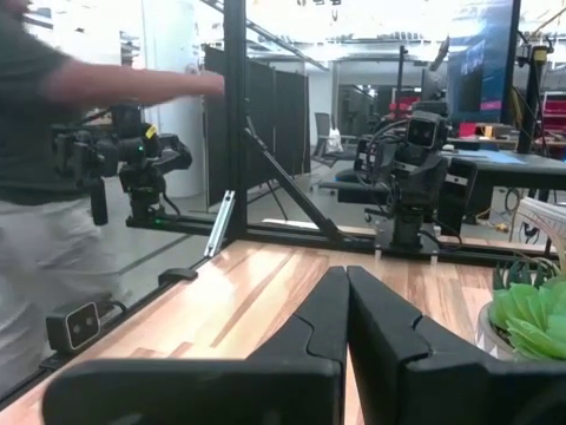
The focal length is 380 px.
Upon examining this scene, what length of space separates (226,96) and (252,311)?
1.433 ft

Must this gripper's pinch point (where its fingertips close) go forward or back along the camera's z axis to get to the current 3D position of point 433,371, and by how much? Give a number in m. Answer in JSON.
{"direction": "back", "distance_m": 0.058}

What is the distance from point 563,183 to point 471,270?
62.5 centimetres

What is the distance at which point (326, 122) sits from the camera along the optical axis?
4.808m

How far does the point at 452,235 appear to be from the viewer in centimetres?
86.6

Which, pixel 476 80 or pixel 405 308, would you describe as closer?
pixel 405 308

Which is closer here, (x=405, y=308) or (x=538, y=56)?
(x=405, y=308)

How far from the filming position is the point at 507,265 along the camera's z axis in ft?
2.314

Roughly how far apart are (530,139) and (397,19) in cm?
325.2

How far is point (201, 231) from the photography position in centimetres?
88.2

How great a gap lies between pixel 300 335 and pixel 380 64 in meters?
4.880

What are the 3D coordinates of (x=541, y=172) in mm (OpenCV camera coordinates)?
(754, -115, 1056)

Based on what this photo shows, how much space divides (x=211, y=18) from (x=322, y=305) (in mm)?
4437

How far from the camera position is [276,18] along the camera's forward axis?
14.750ft

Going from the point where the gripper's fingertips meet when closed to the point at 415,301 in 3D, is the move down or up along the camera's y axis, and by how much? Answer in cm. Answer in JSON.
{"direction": "down", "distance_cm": 11.8}

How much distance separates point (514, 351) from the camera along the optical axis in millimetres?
235

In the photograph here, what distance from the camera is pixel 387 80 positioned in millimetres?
4481

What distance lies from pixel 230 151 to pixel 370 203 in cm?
52.1

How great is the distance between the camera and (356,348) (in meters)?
0.086

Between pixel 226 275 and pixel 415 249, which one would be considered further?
pixel 415 249

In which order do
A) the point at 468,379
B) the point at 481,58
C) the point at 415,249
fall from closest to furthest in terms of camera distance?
1. the point at 468,379
2. the point at 415,249
3. the point at 481,58

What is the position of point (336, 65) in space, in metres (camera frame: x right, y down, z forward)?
(0.657, -1.777, 4.594)

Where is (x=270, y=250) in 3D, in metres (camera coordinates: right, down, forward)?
(-0.024, 0.079, 0.790)

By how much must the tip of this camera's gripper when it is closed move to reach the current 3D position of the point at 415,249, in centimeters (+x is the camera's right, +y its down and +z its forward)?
(24.7, 5.5, 63.7)

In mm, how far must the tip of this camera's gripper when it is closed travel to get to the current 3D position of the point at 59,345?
442

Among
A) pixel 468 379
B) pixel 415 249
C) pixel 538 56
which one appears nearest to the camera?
pixel 468 379

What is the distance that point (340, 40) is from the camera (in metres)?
4.450
